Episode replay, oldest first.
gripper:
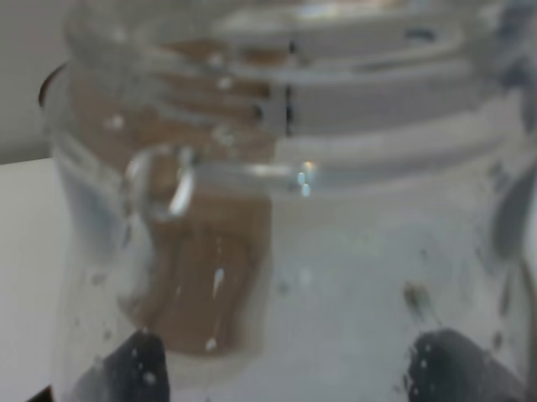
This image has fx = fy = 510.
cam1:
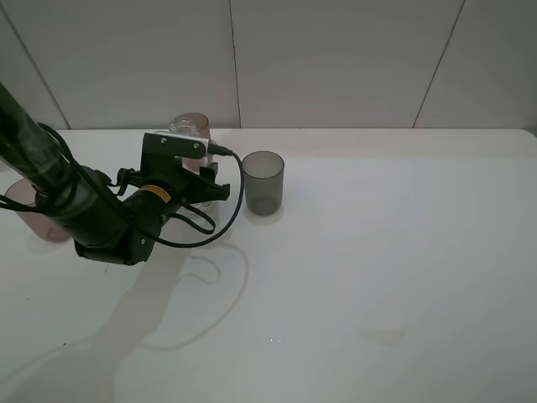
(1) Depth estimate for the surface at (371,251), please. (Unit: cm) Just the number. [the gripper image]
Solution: 21.8
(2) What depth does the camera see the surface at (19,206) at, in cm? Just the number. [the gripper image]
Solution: 24.6
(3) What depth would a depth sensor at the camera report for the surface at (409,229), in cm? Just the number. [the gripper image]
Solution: 22.6
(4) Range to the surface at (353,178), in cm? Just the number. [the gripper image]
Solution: 24.7
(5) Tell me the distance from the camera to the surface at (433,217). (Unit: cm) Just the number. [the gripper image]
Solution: 23.1
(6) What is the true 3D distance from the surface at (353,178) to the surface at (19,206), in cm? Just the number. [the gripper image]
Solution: 16.0
